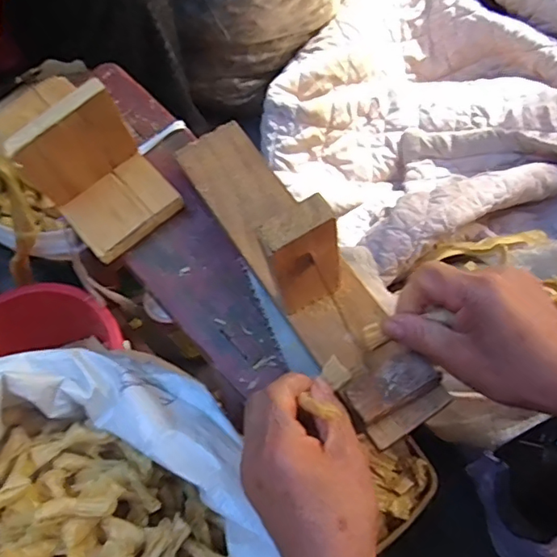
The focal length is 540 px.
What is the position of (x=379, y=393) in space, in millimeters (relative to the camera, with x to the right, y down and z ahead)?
(63, 72, 337)

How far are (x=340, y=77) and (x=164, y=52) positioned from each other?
1.012 ft

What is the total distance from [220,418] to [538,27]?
2.848ft

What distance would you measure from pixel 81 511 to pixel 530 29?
961 millimetres

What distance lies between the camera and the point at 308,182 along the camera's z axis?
33.60 inches

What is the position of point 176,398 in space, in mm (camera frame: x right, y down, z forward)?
(-84, 98, 442)

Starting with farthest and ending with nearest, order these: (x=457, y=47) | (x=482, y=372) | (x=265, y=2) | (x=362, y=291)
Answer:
(x=457, y=47) > (x=265, y=2) > (x=362, y=291) > (x=482, y=372)

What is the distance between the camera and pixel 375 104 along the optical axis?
2.917ft

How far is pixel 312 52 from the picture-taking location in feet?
2.848

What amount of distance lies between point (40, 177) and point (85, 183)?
0.124 feet

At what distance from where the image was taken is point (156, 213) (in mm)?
428

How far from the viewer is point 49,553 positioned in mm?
359

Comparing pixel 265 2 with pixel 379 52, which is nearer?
pixel 265 2

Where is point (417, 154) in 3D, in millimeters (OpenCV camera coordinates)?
(225, -200, 870)

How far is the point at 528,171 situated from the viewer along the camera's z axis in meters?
0.747

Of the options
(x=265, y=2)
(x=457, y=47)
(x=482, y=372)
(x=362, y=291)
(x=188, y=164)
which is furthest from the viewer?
(x=457, y=47)

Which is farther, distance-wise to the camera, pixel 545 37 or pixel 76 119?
pixel 545 37

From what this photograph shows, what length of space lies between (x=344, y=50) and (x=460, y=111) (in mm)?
213

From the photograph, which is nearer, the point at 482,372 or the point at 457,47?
the point at 482,372

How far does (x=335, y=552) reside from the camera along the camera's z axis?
27.4 centimetres

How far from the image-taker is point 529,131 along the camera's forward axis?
2.752 feet

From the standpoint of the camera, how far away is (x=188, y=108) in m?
0.779
